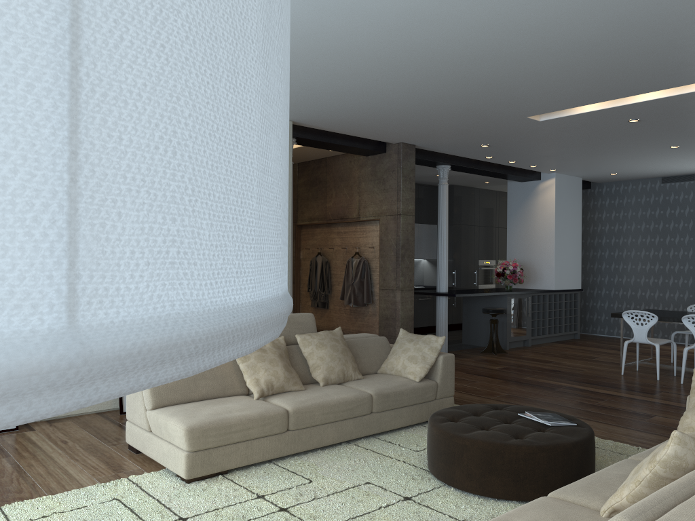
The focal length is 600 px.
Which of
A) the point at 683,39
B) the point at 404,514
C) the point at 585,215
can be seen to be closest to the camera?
the point at 404,514

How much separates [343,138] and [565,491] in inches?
228

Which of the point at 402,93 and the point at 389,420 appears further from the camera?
the point at 402,93

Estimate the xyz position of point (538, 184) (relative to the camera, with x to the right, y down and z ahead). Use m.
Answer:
(3.43, -1.37, 10.81)

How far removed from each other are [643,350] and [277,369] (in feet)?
24.8

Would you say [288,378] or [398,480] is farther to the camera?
[288,378]

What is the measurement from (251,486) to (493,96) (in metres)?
4.15

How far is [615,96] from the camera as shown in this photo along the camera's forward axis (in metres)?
5.75

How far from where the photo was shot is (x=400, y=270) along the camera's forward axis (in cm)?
802

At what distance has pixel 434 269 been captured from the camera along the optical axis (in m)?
12.6

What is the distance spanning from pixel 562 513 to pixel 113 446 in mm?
3340

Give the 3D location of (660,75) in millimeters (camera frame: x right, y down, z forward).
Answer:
(2645, -1565, 5094)

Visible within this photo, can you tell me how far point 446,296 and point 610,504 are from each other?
21.5 ft

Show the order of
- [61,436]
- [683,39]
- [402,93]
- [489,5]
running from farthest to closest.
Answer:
1. [402,93]
2. [61,436]
3. [683,39]
4. [489,5]

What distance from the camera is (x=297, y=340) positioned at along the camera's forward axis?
4.95 m

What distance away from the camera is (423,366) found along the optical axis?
5.16 metres

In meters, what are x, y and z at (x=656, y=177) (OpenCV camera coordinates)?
(5.65, -1.52, 11.00)

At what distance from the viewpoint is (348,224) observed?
899 cm

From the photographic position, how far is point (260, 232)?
0.73 feet

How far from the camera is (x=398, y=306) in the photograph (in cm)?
804

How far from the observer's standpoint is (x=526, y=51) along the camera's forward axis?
4543 millimetres

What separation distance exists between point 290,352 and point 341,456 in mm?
1033

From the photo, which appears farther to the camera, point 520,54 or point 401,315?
point 401,315
